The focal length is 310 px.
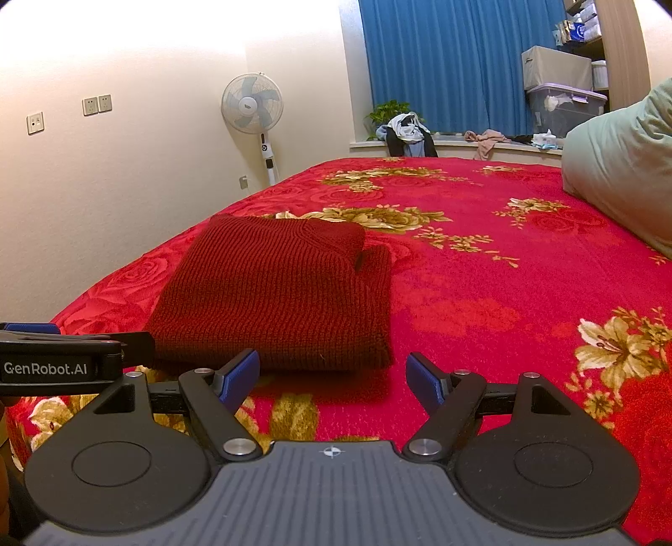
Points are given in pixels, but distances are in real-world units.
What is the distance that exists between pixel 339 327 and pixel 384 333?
36mm

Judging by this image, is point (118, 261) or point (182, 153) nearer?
point (118, 261)

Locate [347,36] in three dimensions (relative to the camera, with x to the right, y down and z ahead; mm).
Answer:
(107, -1782, 1775)

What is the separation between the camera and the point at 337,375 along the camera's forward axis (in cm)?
28.3

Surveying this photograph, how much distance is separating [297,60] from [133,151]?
1.28 m

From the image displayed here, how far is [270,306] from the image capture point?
285 millimetres

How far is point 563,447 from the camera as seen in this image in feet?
0.15

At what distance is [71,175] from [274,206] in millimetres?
1035

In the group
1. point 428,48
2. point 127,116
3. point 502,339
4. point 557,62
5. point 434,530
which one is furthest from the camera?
point 428,48

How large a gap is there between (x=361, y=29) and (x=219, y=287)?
9.175 ft

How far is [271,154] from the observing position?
6.801 feet

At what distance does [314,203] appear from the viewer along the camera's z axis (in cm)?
84.5

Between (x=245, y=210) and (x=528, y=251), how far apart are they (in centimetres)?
72.6

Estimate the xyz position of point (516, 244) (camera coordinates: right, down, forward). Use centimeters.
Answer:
(33.2, -6.7, 49.7)

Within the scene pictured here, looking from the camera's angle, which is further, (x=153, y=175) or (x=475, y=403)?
(x=153, y=175)

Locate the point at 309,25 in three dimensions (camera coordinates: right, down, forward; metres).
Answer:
(-0.160, -1.779, 1.645)

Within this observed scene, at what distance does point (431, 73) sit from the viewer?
208.9cm

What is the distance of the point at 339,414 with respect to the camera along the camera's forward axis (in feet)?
0.81

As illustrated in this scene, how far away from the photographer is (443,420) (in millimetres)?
67

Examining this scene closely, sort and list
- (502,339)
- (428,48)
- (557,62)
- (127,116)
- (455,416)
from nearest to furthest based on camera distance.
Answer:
(455,416)
(502,339)
(127,116)
(557,62)
(428,48)

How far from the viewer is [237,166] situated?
6.811 feet

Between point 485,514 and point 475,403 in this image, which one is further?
point 475,403

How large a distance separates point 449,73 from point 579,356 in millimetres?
2604
